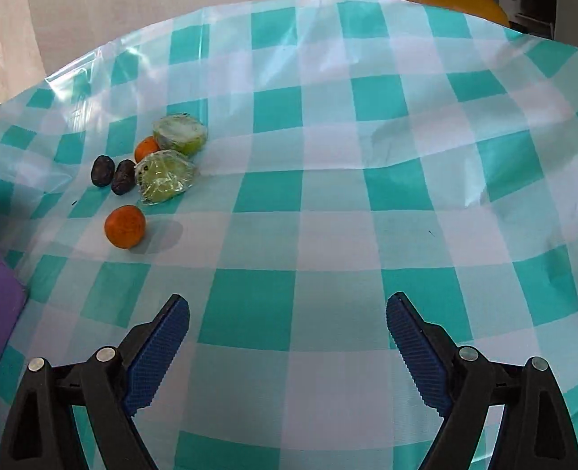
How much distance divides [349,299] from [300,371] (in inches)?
2.15

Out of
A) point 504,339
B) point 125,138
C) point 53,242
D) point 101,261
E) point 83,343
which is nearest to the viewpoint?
point 504,339

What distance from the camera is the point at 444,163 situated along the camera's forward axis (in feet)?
0.699

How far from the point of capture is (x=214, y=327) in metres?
0.162

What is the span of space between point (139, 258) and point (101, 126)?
269 millimetres

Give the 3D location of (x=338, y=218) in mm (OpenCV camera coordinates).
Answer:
(39, -13, 214)

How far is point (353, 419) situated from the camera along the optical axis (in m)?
0.118

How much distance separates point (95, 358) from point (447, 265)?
0.673 feet

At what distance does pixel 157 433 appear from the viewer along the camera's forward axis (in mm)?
115

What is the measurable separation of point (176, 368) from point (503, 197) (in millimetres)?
273

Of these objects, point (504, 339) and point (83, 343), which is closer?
point (504, 339)

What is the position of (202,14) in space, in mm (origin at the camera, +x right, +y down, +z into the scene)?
(-118, -294, 270)

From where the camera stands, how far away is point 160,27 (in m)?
0.276

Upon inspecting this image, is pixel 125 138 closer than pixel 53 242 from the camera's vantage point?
No

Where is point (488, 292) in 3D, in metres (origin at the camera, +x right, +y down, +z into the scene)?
(0.140, 0.041, 0.154)

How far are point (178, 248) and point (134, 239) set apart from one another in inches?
1.55

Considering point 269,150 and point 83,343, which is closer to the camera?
point 83,343

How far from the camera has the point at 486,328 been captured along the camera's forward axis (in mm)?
137

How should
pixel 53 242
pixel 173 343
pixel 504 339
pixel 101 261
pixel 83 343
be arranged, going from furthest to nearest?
pixel 53 242 → pixel 101 261 → pixel 83 343 → pixel 504 339 → pixel 173 343

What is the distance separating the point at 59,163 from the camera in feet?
1.031

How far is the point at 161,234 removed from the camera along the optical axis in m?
0.221

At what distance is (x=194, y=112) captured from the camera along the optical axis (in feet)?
0.982

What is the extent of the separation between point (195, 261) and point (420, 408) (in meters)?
0.179
